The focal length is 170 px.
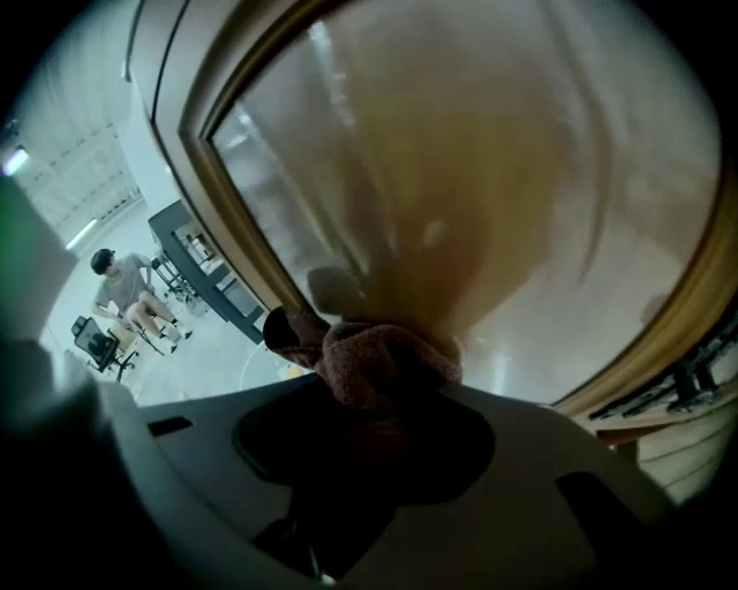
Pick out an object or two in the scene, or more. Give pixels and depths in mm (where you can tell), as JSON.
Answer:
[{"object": "bunched brown cloth", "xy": [385, 356], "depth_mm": 76}, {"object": "glossy wooden cabinet door", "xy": [462, 173]}]

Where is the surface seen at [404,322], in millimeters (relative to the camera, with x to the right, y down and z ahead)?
(19, 16, 89)

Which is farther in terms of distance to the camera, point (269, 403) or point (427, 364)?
point (427, 364)

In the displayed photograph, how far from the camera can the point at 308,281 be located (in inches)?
3.93

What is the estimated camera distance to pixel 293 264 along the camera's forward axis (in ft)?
0.315

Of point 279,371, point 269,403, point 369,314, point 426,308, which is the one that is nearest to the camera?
point 269,403

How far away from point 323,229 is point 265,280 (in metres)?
0.065

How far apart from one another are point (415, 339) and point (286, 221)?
0.273ft

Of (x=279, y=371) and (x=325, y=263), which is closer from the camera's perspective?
(x=325, y=263)

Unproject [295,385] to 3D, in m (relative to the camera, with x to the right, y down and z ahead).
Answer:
(-0.031, 0.041, 0.068)

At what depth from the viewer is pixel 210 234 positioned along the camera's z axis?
96mm

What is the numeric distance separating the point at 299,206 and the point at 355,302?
0.055m

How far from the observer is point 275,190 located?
6.5 cm

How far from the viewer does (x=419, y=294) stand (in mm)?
71

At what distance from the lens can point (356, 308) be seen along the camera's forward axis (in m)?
0.097

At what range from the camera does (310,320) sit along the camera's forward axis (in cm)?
10.2

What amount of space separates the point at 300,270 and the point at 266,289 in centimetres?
3.9

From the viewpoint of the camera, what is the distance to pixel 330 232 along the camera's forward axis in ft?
0.222
